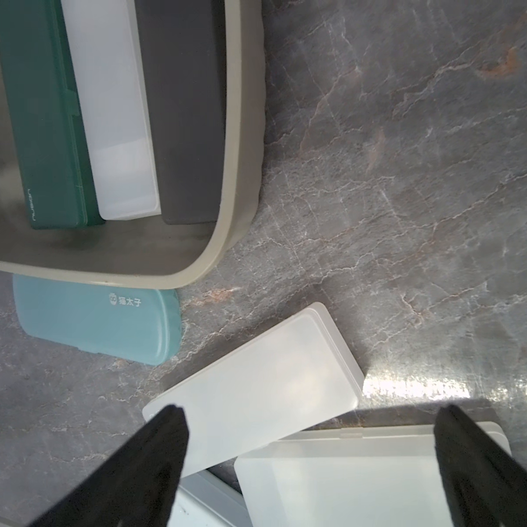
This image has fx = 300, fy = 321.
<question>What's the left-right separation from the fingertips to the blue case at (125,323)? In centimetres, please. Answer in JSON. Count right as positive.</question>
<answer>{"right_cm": -16.5}</answer>
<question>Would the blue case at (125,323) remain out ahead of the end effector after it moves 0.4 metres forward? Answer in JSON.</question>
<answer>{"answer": false}</answer>
